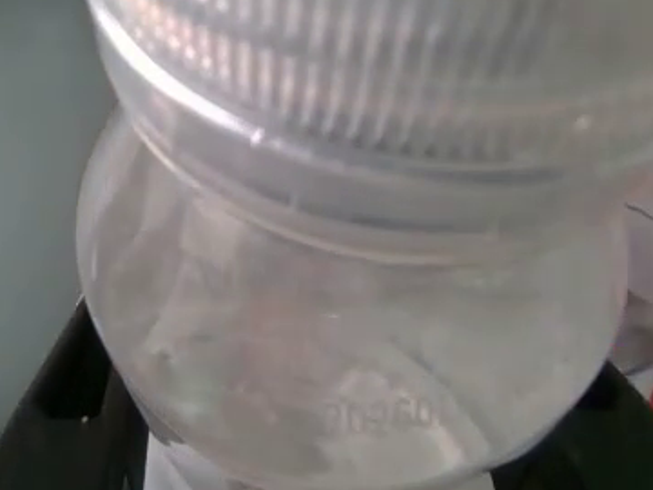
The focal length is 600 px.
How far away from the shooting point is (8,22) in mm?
1221

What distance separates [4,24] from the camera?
122.1 cm

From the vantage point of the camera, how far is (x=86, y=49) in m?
1.191

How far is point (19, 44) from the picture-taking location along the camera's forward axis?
1193 millimetres

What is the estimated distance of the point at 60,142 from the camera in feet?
3.526
